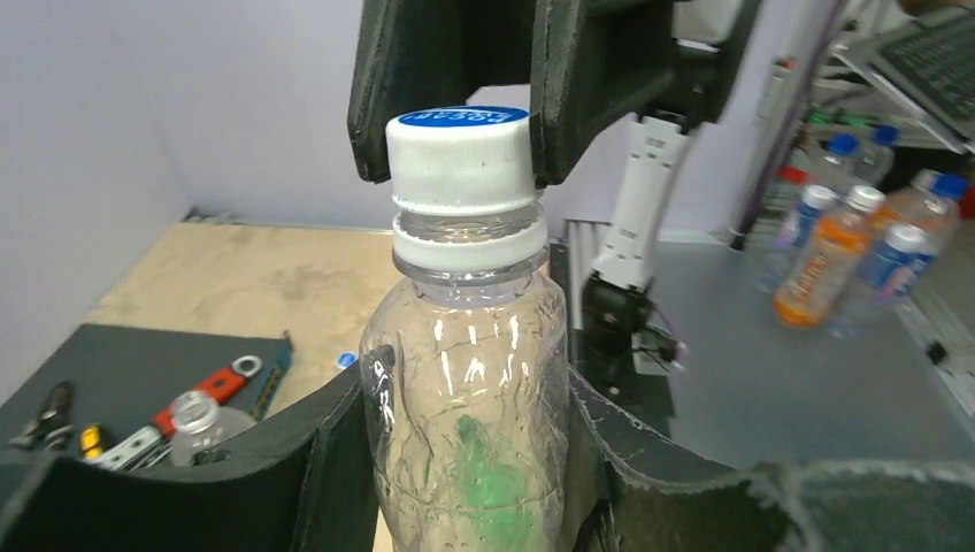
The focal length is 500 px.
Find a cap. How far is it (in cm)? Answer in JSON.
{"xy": [461, 175], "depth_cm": 8.5}
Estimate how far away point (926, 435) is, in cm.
61.6
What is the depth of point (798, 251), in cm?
72.5
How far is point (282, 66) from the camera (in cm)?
77.8
